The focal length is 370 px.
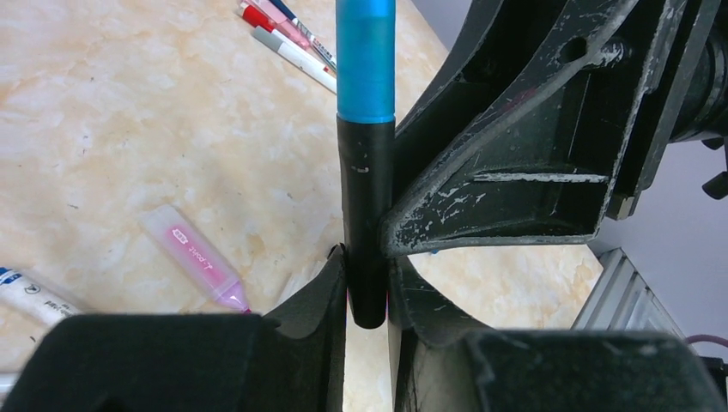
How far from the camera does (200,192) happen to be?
30.0 cm

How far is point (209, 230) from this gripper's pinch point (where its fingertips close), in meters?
0.190

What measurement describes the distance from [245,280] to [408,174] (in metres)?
0.198

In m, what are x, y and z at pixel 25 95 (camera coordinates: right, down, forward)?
(-0.249, -0.080, 0.265)

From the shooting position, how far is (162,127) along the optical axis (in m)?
0.306

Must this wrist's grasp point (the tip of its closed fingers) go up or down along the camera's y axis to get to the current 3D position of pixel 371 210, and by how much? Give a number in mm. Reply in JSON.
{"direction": "up", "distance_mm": 18}

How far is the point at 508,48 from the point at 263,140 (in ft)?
0.840

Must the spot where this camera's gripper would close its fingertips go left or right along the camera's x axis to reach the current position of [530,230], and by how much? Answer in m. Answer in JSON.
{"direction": "right", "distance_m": 0.057}

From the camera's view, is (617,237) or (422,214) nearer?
(422,214)

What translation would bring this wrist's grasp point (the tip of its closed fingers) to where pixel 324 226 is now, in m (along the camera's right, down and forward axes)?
(-0.042, -0.001, 0.196)

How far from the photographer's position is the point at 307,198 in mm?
347

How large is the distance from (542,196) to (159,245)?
0.841 ft

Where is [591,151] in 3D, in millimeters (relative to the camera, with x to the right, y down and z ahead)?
(75, -19, 125)

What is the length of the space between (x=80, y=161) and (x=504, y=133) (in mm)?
293

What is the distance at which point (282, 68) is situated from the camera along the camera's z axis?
39.7 cm

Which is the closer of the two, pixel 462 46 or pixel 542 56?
pixel 542 56

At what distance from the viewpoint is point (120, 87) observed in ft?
0.992

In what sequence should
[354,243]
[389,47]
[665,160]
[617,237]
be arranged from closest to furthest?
[389,47] → [354,243] → [665,160] → [617,237]

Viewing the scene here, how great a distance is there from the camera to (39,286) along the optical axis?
22.0 centimetres

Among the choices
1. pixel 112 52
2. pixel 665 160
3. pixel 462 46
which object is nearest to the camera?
pixel 462 46

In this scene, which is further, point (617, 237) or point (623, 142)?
point (617, 237)

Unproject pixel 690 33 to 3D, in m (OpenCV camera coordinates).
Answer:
(0.097, -0.052, 0.111)

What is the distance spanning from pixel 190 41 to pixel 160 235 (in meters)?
0.202

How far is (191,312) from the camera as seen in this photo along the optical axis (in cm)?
26.3

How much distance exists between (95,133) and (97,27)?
0.105 metres

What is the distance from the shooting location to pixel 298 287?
0.305 m

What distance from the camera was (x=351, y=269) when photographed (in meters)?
0.124
